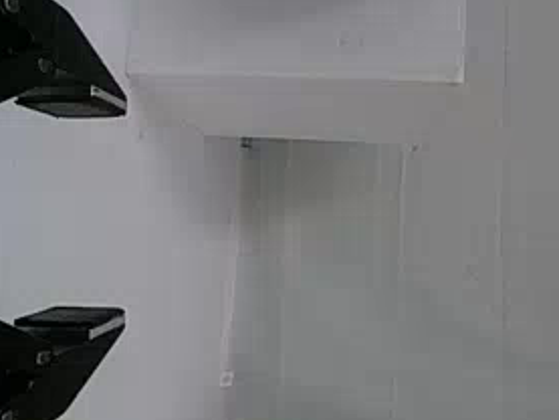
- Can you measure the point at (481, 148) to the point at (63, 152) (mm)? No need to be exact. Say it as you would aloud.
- eight hundred ninety-eight millimetres
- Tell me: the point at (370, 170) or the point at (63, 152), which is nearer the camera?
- the point at (63, 152)
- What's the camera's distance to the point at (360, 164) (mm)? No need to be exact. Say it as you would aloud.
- one thousand forty-nine millimetres
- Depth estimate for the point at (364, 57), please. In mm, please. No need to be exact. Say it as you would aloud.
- four hundred eighty-nine millimetres
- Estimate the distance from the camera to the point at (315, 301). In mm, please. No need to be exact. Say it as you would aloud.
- one thousand twenty-eight millimetres
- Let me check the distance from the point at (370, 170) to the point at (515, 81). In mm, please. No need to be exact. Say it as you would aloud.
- four hundred fifteen millimetres
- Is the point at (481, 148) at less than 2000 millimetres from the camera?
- yep
